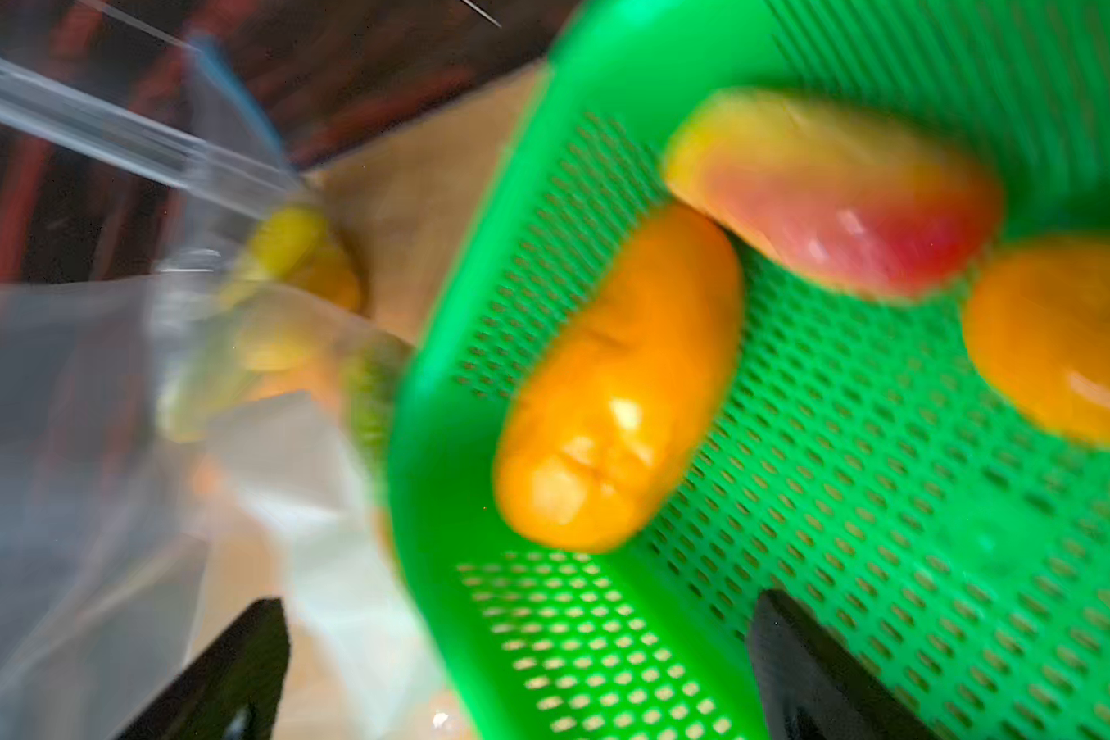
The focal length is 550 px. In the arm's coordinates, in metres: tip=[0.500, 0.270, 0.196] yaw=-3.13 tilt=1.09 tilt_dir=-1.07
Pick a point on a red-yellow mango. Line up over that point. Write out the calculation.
Red-yellow mango: pixel (831, 189)
Where the gripper would land: (801, 609)
Offset right in the picture ≈ 0.051 m
Offset up in the picture ≈ 0.117 m
Picture right, in the arm's axes = (cos(yaw), sin(yaw)) = (cos(-3.13), sin(-3.13)) = (-1.000, -0.012)
Picture up, in the arm's axes = (-sin(yaw), cos(yaw)) = (0.012, -1.000)
Move = offset right * picture right + offset up * picture up = 0.051 * (-1.000, -0.012) + 0.117 * (0.012, -1.000) = (-0.050, -0.118) m
New position = tip + move = (0.500, 0.270) + (-0.050, -0.118) = (0.450, 0.152) m
Distance to move = sqrt((-0.050)^2 + (-0.118)^2) = 0.128 m
Lined up to begin with (within 0.02 m)? 0.128 >= 0.02, so no
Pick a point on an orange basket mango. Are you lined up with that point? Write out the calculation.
Orange basket mango: pixel (618, 386)
Where the gripper would land: (801, 609)
Offset right in the picture ≈ -0.033 m
Offset up in the picture ≈ 0.072 m
Picture right, in the arm's axes = (cos(yaw), sin(yaw)) = (cos(-3.13), sin(-3.13)) = (-1.000, -0.012)
Picture up, in the arm's axes = (-sin(yaw), cos(yaw)) = (0.012, -1.000)
Move = offset right * picture right + offset up * picture up = -0.033 * (-1.000, -0.012) + 0.072 * (0.012, -1.000) = (0.034, -0.072) m
New position = tip + move = (0.500, 0.270) + (0.034, -0.072) = (0.534, 0.198) m
Distance to move = sqrt(0.034^2 + (-0.072)^2) = 0.080 m
Lined up (within 0.02 m)? 0.080 >= 0.02, so no
